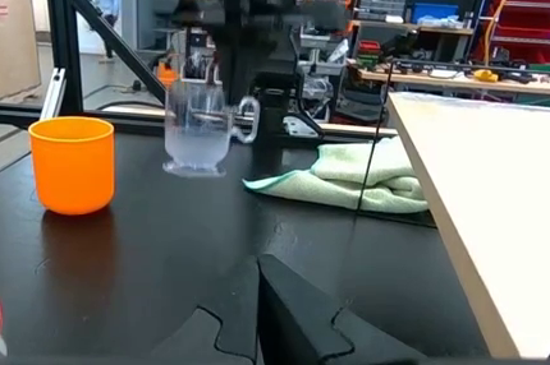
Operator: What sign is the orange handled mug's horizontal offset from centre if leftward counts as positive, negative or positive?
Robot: positive
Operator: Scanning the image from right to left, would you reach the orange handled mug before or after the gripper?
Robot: after
